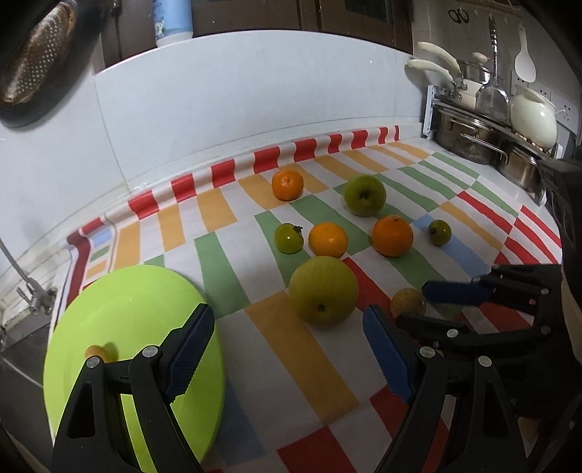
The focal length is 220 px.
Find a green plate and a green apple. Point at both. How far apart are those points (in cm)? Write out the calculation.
Green plate: pixel (128, 311), depth ≈ 16.8 cm
Green apple: pixel (322, 286), depth ≈ 13.8 cm
Difference across the image ≈ 17.9 cm
Depth difference = 16.8 - 13.8 = 3.0 cm
Total distance = √(difference across the image² + depth difference²) = √(17.9² + 3.0²) = 18.1 cm
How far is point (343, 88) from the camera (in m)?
0.345
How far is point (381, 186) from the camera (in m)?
0.226
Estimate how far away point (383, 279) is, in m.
0.185
